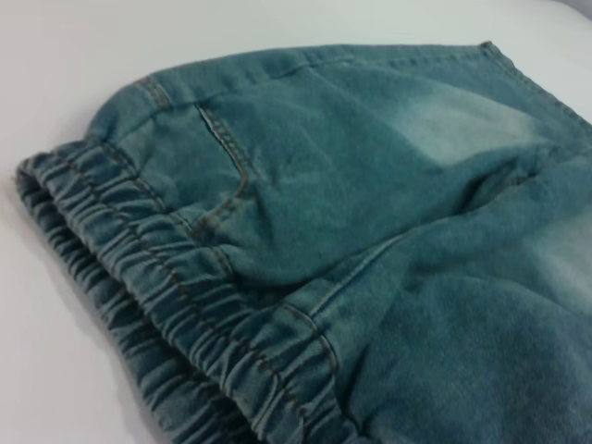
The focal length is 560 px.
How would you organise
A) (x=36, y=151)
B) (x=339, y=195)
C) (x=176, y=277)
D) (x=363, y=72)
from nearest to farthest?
(x=176, y=277), (x=36, y=151), (x=339, y=195), (x=363, y=72)

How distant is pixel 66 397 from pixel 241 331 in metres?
0.067

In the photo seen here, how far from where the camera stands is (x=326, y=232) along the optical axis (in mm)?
285

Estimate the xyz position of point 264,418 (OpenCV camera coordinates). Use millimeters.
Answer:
(-9, 71, 207)

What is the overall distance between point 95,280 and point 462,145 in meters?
0.283

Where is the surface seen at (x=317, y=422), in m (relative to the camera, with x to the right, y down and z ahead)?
(0.011, 0.075, 0.216)

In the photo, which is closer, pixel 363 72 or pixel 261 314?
pixel 261 314

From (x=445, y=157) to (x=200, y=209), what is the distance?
19.2 centimetres

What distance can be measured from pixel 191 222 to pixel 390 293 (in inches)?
3.95

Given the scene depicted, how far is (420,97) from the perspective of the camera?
435 mm

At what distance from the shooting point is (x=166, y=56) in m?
0.362

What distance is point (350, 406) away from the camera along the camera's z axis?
0.233m

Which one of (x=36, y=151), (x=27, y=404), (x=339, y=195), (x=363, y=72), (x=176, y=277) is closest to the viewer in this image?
(x=27, y=404)

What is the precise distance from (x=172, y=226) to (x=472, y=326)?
0.148 meters

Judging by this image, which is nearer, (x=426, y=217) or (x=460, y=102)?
(x=426, y=217)

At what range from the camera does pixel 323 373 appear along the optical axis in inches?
8.84

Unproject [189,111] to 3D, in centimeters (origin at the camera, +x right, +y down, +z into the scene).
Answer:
(-5.5, -6.2, 30.9)

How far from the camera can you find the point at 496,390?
0.252 metres

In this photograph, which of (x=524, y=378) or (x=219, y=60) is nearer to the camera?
(x=524, y=378)

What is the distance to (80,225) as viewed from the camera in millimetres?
234

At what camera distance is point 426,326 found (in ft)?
0.868

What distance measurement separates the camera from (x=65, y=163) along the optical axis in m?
0.248

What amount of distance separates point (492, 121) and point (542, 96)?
0.426 feet
